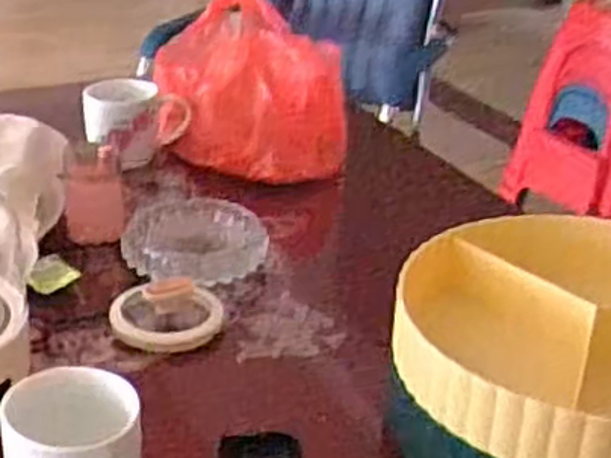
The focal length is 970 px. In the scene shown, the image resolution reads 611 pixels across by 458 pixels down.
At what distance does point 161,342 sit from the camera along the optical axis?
0.75 meters

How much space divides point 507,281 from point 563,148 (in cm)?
191.1

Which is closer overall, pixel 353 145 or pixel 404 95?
pixel 353 145

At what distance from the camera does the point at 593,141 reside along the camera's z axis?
242.0 cm

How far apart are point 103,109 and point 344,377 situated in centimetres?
43.8

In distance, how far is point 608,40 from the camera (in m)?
2.32

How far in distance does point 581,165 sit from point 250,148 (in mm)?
1605

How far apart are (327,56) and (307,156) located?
109mm

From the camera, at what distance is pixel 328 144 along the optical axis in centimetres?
101.6

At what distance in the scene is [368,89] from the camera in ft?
6.68

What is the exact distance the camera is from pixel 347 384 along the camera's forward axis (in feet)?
2.34

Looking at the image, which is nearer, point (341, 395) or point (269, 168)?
point (341, 395)

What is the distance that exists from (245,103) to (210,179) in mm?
89

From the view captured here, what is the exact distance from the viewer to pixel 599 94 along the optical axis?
2.36 metres

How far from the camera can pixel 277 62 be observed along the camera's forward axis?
102.5 cm

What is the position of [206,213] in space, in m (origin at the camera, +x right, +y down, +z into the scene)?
(-0.093, -0.014, 0.909)

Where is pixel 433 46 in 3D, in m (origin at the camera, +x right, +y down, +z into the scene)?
(0.247, -0.359, 1.956)

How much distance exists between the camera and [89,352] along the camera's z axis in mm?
735

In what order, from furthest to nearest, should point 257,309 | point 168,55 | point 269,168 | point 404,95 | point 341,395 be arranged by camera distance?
point 404,95 → point 168,55 → point 269,168 → point 257,309 → point 341,395

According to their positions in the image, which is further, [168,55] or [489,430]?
[168,55]

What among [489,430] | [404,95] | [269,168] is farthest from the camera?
[404,95]

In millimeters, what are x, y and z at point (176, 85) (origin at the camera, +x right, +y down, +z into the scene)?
(-148, -164, 1100)

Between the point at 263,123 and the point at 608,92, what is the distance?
155.4 cm
